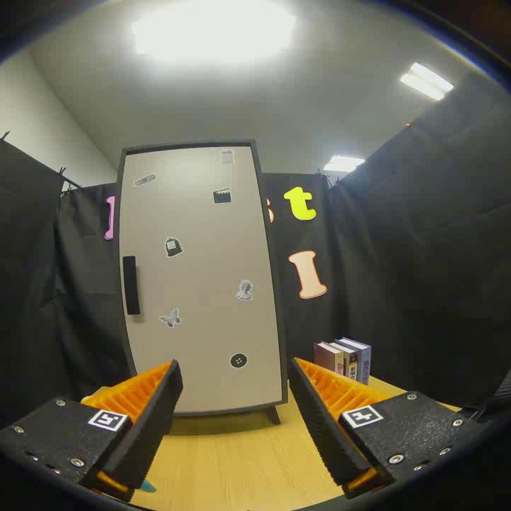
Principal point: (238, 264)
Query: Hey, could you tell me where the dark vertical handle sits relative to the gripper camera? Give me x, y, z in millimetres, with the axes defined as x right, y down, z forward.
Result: (-227, 51, 460)
